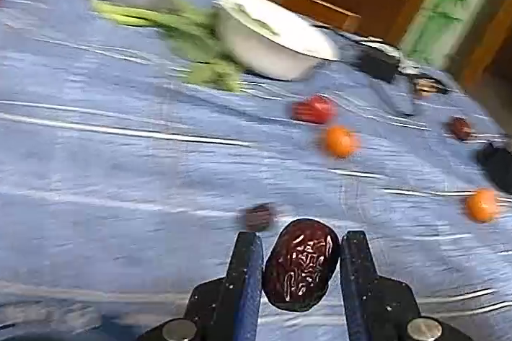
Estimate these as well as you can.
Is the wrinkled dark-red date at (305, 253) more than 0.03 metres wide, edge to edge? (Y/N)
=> N.
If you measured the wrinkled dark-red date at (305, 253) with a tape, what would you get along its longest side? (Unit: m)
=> The real-world length of the wrinkled dark-red date at (305, 253) comes to approximately 0.026 metres.
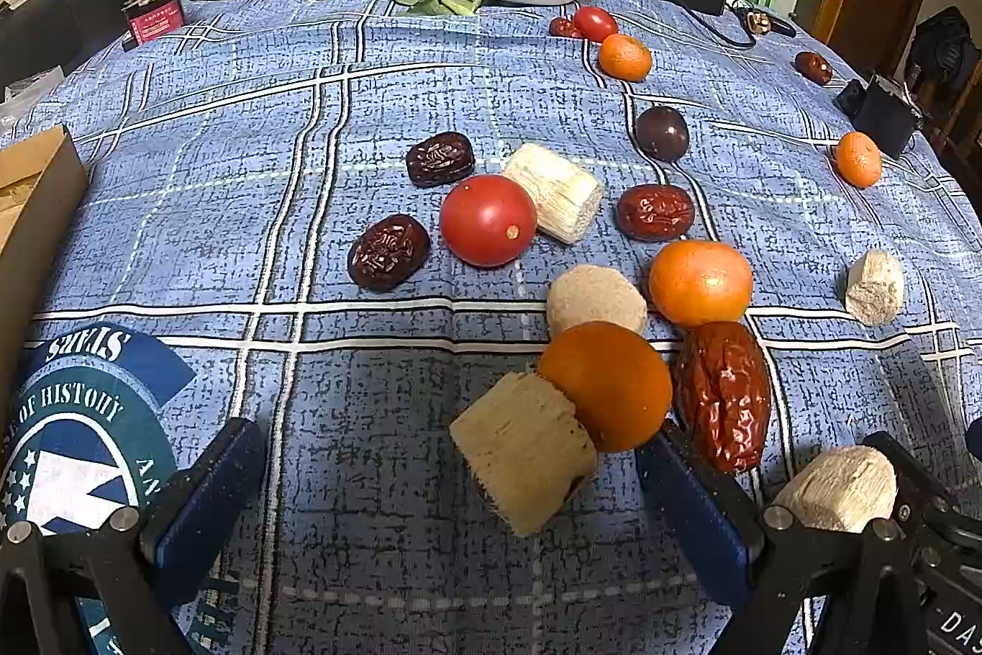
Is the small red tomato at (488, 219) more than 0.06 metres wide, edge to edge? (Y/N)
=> N.
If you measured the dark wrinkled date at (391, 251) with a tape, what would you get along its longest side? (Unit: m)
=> The real-world length of the dark wrinkled date at (391, 251) comes to approximately 0.027 metres.
